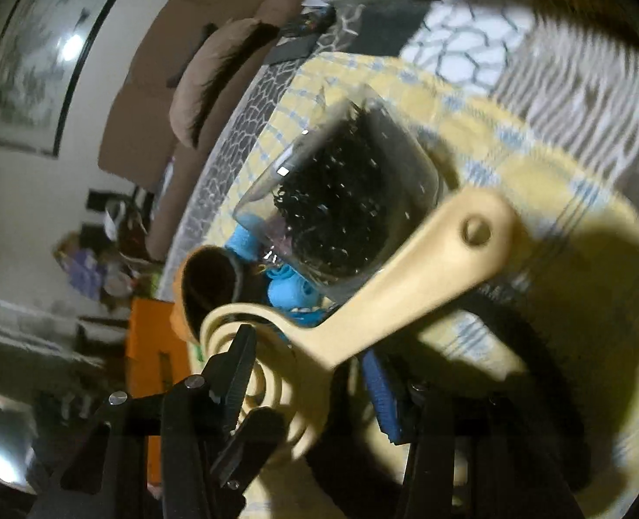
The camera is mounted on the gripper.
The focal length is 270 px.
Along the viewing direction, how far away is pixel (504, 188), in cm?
9.7 cm
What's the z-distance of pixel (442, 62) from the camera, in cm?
13.1 cm
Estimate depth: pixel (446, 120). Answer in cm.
12.3 cm
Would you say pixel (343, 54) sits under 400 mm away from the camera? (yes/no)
yes
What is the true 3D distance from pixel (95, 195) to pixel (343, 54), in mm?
1896 mm
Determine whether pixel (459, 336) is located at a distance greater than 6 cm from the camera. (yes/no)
yes
